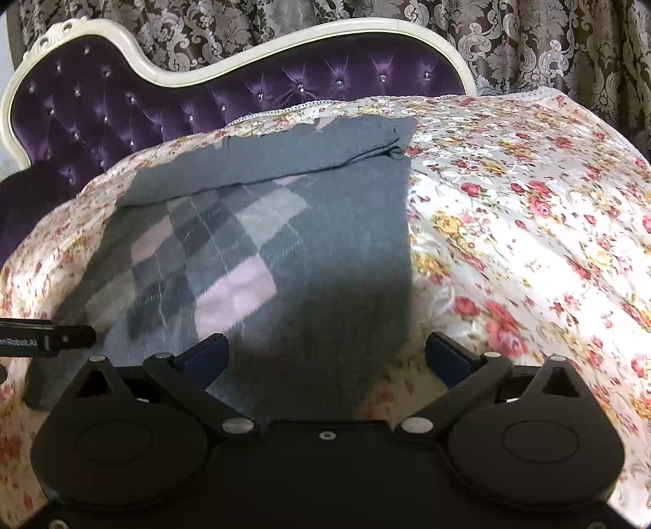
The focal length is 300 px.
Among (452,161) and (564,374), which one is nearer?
(564,374)

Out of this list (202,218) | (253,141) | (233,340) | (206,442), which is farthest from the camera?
(253,141)

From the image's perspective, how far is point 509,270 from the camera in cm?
20.8

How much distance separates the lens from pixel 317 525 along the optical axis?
0.107 feet

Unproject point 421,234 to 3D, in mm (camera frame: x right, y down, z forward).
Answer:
(63, -21, 203)

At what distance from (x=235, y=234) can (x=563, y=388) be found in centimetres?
23.1

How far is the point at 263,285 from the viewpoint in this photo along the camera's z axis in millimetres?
184

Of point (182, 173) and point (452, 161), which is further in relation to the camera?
point (182, 173)

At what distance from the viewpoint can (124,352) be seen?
15.8 cm

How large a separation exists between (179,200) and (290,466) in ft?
1.138

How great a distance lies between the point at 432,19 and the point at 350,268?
67.8 centimetres

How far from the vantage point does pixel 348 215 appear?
223mm

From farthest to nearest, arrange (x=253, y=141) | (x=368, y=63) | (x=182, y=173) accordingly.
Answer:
(x=368, y=63) → (x=253, y=141) → (x=182, y=173)

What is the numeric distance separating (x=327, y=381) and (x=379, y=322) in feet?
0.134

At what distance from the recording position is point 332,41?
513 mm

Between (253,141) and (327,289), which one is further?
(253,141)

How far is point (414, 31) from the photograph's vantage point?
0.493 metres

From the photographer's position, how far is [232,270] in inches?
7.89

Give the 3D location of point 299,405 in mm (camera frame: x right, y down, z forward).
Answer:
(-14, 62, 125)

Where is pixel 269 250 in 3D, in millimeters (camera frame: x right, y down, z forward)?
(-42, -11, 210)

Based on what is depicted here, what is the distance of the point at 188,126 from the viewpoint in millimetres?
624

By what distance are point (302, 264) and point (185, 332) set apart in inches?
3.34

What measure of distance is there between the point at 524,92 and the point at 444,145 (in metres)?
0.425
